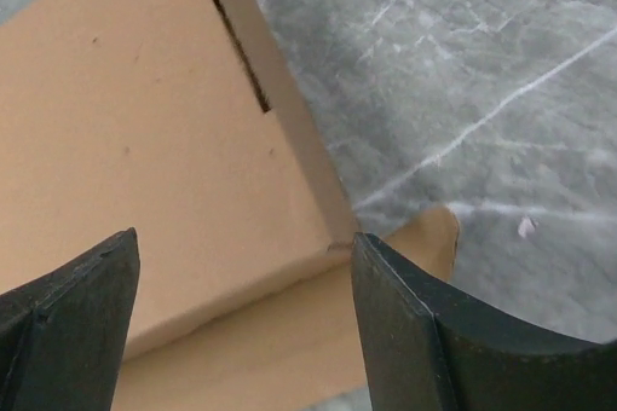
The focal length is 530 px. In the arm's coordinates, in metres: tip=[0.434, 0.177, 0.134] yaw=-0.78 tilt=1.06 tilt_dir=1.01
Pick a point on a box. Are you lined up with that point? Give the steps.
Box: pixel (115, 120)
Where the gripper would land if lowered straight down: (307, 247)
Offset right in the picture ≈ -0.092 m
Offset up in the picture ≈ 0.058 m
Picture right, in the arm's axes = (cos(yaw), sin(yaw)) = (cos(-0.78), sin(-0.78)) = (0.711, -0.703)
Picture up, in the arm's axes = (-sin(yaw), cos(yaw)) = (0.703, 0.711)
Move = offset right * picture right + offset up * picture up = -0.092 * (0.711, -0.703) + 0.058 * (0.703, 0.711) = (-0.025, 0.106) m
Goal = tip + move = (0.434, 0.177) + (-0.025, 0.106) = (0.409, 0.283) m
Length of the move = sqrt((-0.025)^2 + 0.106^2) = 0.109 m
Lined up (within 0.02 m)? 0.109 >= 0.02, so no
